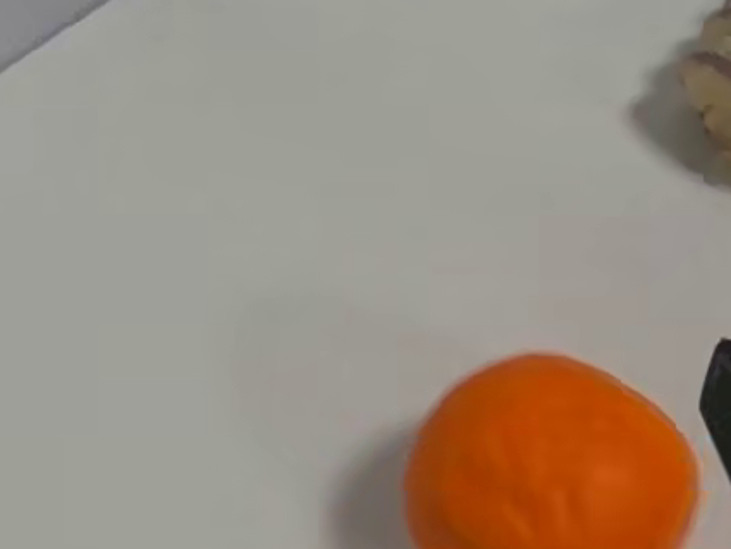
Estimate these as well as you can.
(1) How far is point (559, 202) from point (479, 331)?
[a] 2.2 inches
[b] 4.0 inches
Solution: [a] 2.2 inches
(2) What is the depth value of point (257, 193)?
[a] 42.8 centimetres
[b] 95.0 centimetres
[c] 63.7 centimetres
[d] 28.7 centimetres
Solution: [a] 42.8 centimetres
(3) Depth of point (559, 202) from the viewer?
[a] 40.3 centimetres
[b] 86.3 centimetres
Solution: [a] 40.3 centimetres
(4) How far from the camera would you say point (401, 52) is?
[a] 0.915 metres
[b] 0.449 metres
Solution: [b] 0.449 metres
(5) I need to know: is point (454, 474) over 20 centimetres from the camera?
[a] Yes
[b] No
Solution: [a] Yes
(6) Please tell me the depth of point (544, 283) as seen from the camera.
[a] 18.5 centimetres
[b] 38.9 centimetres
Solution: [b] 38.9 centimetres
